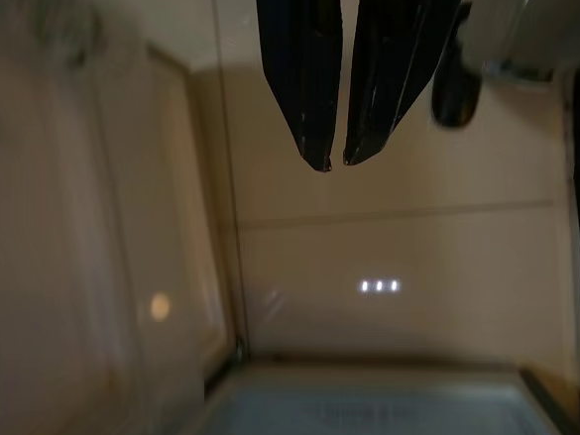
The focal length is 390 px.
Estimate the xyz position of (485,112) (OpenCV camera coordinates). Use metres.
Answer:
(0.312, -0.168, 0.616)

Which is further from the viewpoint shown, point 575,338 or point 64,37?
point 575,338

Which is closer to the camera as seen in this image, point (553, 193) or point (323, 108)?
point (323, 108)

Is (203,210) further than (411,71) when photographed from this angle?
Yes

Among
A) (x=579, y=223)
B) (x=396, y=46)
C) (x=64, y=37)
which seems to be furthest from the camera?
(x=579, y=223)

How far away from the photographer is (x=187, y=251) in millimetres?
617

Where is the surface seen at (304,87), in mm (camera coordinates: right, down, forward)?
(3, -25, 75)

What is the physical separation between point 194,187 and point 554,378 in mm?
655

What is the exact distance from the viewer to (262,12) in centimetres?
6.9

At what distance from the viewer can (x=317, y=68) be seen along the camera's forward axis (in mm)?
72

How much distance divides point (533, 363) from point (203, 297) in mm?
548

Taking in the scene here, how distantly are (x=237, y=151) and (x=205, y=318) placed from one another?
0.952 ft

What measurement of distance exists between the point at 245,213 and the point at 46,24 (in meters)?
0.428

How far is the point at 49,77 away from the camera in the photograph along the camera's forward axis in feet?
1.107

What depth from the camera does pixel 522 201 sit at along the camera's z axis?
0.613 m

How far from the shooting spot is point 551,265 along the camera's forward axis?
60.8 centimetres

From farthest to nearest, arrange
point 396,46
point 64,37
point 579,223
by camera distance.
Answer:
point 579,223 > point 64,37 > point 396,46

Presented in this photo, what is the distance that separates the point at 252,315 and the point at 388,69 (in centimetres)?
68.9

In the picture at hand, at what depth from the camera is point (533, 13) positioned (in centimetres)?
26.0

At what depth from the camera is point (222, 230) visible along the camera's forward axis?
71.2cm

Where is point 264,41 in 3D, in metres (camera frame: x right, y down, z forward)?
(-0.005, -0.032, 0.072)

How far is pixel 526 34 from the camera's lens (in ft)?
0.917

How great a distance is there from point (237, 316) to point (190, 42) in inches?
19.49
